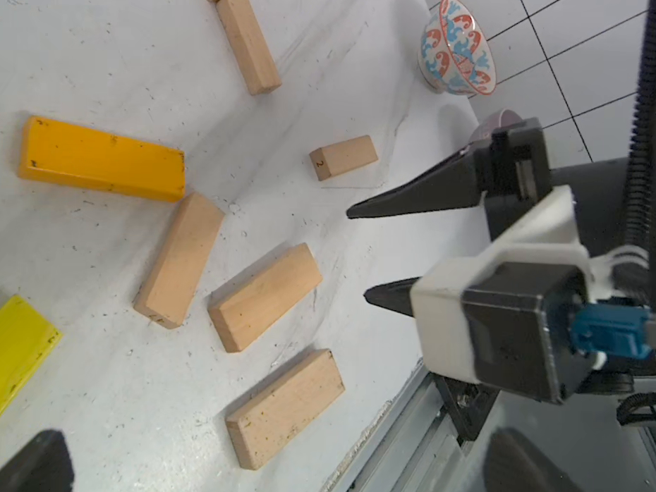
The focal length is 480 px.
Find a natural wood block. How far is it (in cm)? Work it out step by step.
Location: (287, 407)
Endpoints: (268, 386), (301, 429)
Apparent size = sqrt((301 - 268)^2 + (429 - 386)^2) = 54 px
True size: about 3.4 cm
Distance = focal length * true size / apparent size = 480 * 3.4 / 54 = 30.2 cm
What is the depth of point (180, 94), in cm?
33.3
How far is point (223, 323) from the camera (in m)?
0.288
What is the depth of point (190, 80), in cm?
34.1
